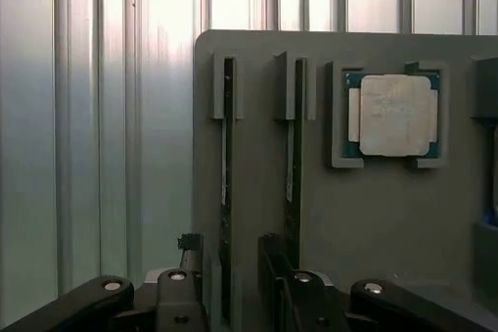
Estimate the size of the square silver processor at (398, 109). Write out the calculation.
Real size ≈ 4.3 cm
Opposite edges: (398, 74), (398, 156)
Apparent size = 156 - 74 = 82 px
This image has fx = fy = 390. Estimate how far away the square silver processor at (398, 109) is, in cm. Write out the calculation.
Depth = focal length · real size / apparent size = 390 · 4.3 / 82 = 20.5 cm
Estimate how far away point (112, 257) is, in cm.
22.0
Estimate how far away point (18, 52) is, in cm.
21.8
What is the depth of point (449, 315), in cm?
8.6
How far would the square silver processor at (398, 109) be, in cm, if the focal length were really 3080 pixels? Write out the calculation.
Depth = focal length · real size / apparent size = 3080 · 4.3 / 82 = 161.5 cm
